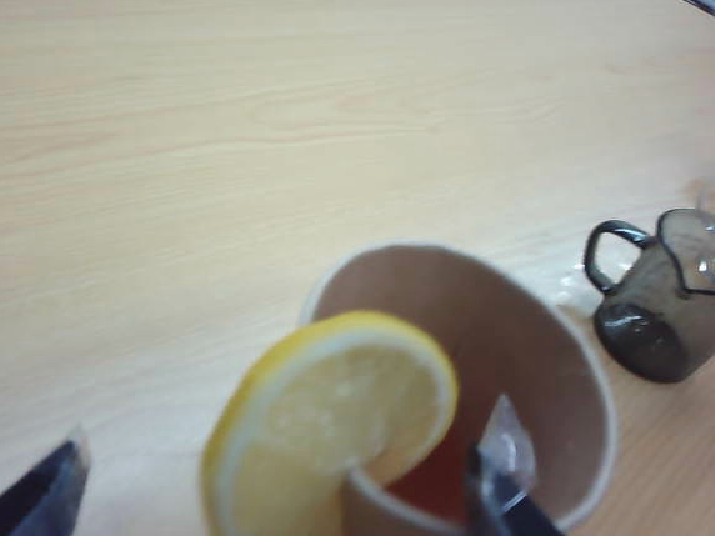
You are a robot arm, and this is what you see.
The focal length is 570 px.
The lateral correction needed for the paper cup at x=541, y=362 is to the right.
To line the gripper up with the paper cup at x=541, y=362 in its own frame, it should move 6 cm to the right and 2 cm down.
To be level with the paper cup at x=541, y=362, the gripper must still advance 5 cm.
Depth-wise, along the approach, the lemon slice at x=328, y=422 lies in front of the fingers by 1 cm.
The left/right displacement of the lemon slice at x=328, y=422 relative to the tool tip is 1 cm to the right.
